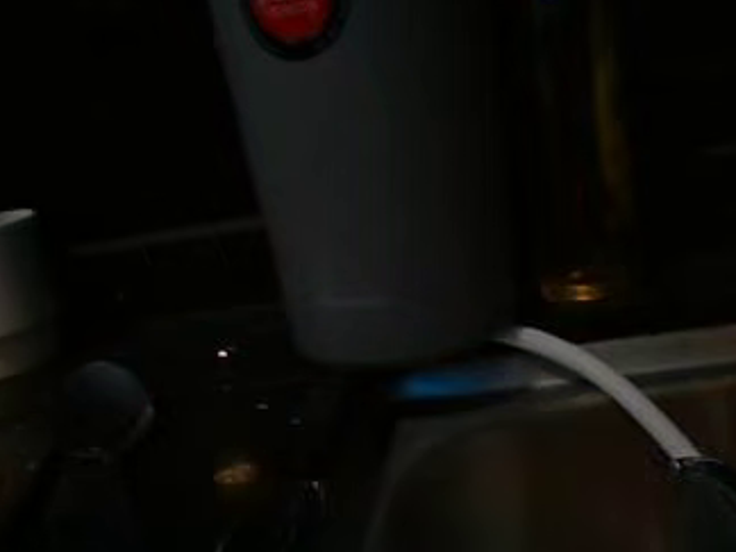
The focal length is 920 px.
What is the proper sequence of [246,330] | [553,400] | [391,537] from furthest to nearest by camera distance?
[246,330] → [553,400] → [391,537]

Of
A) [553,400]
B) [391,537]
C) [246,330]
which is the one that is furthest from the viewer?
[246,330]

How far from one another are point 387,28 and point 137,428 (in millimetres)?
188

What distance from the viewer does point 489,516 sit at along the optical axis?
381 mm

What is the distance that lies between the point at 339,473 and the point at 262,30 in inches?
6.99

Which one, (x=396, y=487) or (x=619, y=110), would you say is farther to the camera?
(x=619, y=110)

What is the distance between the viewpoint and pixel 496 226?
1.334 feet

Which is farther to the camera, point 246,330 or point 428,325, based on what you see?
point 246,330

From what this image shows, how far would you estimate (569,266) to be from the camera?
17.14 inches

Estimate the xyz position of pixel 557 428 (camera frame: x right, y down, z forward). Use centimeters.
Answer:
(8.5, 6.8, 40.1)

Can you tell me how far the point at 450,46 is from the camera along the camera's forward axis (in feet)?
1.240

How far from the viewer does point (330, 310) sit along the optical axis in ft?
1.336

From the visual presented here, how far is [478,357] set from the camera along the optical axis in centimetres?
41.6

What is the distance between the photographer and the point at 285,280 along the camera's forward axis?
433mm

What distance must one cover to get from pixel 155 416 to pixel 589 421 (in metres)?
0.191

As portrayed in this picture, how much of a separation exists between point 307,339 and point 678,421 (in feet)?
0.569

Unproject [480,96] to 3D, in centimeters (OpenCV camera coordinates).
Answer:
(4.8, -7.6, 39.1)

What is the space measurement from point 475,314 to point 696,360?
0.105 metres

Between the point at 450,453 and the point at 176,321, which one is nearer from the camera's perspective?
the point at 450,453

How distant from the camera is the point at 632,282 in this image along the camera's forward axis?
0.442 meters

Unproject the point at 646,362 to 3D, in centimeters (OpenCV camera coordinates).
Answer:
(12.9, 4.0, 41.3)

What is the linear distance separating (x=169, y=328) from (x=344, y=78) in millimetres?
218

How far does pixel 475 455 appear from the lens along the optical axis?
39.2 cm
